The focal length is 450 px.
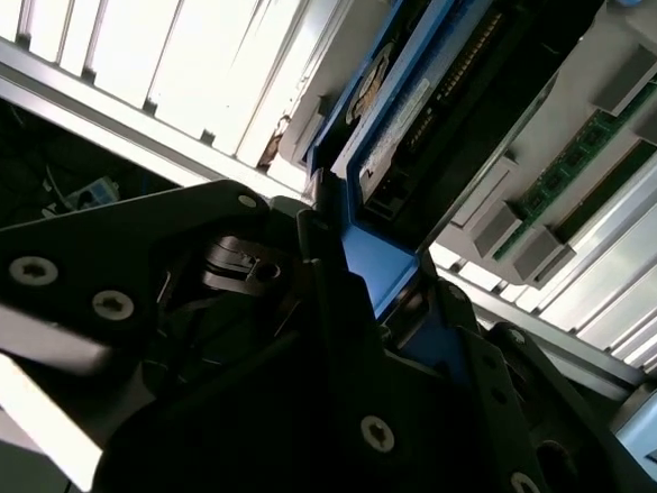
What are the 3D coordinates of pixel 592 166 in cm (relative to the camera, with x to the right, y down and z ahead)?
(17.0, -5.1, 28.3)

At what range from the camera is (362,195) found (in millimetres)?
137

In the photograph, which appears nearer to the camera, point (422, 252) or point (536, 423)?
point (536, 423)

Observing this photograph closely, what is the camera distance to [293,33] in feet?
0.845

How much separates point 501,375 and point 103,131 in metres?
0.286

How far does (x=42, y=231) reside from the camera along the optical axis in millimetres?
73

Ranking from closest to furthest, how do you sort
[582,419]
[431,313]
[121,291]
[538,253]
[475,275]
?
[121,291] < [582,419] < [431,313] < [538,253] < [475,275]

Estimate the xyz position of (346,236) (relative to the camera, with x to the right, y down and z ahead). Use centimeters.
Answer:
(0.5, -0.3, 12.6)

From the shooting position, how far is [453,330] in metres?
0.104

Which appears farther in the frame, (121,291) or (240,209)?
(240,209)

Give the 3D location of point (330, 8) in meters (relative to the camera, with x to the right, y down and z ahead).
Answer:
(0.001, -0.135, 0.250)

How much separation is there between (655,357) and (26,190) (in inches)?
56.01

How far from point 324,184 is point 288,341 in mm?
78

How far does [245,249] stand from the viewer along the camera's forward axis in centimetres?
10.6

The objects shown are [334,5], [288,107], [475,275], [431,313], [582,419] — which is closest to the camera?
[582,419]

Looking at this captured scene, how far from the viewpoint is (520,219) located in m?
0.279

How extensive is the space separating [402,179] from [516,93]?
3.6 cm

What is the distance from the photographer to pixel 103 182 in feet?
3.935

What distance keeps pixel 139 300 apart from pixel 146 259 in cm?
1.0

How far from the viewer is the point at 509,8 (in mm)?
107

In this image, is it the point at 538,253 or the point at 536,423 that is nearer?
the point at 536,423

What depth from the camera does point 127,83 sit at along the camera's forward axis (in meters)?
0.274

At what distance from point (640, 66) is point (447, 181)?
196 millimetres
